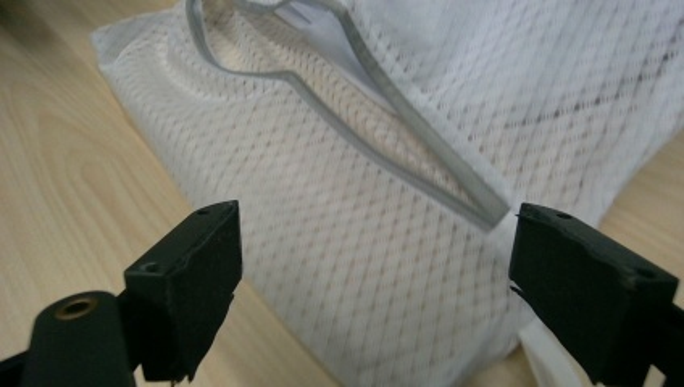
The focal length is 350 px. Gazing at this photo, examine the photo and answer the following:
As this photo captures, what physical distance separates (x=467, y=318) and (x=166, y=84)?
0.204 m

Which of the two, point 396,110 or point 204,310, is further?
point 396,110

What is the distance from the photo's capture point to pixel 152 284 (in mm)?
62

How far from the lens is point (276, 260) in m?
0.147

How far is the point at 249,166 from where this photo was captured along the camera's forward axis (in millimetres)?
174

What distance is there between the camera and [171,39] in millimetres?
230

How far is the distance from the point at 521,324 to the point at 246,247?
11.2 cm

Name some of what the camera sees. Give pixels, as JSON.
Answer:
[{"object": "mesh bag", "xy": [363, 218]}]

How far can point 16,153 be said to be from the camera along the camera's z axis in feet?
0.602

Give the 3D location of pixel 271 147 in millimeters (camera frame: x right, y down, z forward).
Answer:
(-36, -23, 180)

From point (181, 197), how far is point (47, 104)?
11.7cm

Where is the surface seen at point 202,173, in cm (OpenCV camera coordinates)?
(-6.8, -1.0, 17.2)

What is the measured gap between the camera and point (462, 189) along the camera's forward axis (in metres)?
0.143

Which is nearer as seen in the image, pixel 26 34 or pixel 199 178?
pixel 199 178

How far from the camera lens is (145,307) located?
62mm

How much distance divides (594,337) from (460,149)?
0.094 metres

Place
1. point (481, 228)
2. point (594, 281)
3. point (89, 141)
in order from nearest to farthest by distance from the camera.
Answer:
point (594, 281)
point (481, 228)
point (89, 141)

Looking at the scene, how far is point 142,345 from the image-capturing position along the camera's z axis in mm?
64
